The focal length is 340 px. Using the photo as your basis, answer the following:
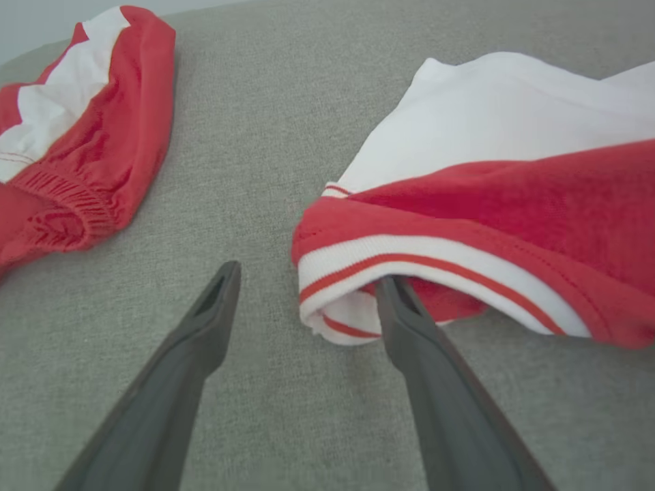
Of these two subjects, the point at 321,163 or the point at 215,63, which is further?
the point at 215,63

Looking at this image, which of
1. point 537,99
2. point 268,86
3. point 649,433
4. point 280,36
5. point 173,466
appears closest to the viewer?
point 173,466

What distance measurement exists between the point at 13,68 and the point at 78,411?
37.2 cm

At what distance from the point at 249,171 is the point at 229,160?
1.5 cm

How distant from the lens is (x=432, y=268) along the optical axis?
3.98 inches

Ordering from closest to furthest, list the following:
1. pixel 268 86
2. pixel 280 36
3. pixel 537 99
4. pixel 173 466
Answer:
pixel 173 466, pixel 537 99, pixel 268 86, pixel 280 36

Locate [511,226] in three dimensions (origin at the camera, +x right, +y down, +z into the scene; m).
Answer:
(0.068, -0.007, 0.129)

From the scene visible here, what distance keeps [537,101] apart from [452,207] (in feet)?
0.308

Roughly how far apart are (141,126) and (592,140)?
22.7 centimetres

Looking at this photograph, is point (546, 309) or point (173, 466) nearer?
point (173, 466)

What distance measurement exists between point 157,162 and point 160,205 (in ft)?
0.086

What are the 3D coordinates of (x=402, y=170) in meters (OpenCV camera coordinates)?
(0.035, -0.035, 0.161)

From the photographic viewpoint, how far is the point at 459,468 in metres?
0.057

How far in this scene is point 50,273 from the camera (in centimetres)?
15.3

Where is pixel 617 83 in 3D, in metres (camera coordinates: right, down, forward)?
(0.164, -0.091, 0.191)

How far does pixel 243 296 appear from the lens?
146mm

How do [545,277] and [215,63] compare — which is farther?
[215,63]

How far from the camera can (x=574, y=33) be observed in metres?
0.230

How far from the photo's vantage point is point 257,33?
253mm

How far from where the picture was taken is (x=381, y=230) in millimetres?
105

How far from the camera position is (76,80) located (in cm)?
19.0

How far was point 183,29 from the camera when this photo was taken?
0.893ft

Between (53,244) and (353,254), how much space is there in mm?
134
